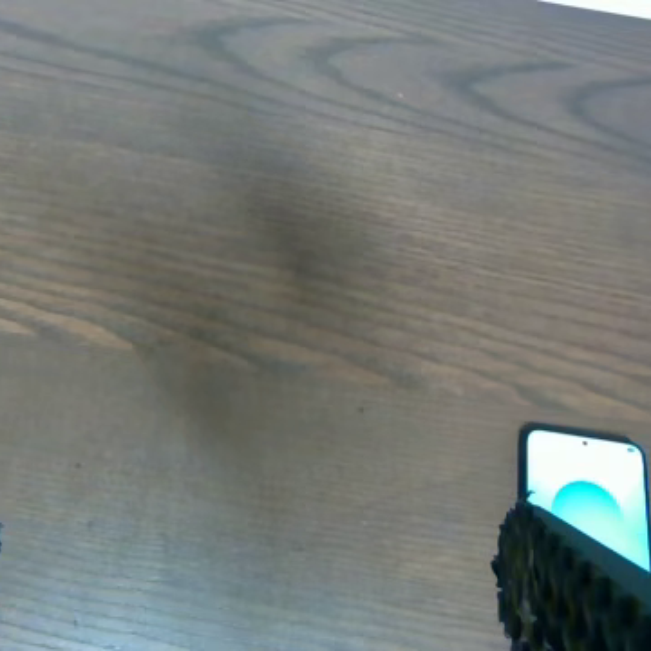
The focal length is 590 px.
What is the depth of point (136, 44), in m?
0.451
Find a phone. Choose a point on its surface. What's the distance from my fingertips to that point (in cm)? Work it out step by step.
Where the fingertips would meet: at (246, 534), depth ≈ 9.5 cm
Phone: at (583, 476), depth ≈ 34.8 cm
Ahead = object depth − fingertip depth = 34.8 − 9.5 = 25.3 cm
Right of the fingertips ≈ 19.9 cm
Down from the fingertips ≈ 5.6 cm
Total distance = √(ahead² + right² + down²) = √(25.3² + 19.9² + 5.6²) = 32.7 cm
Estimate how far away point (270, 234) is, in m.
0.401
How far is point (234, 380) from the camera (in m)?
0.363
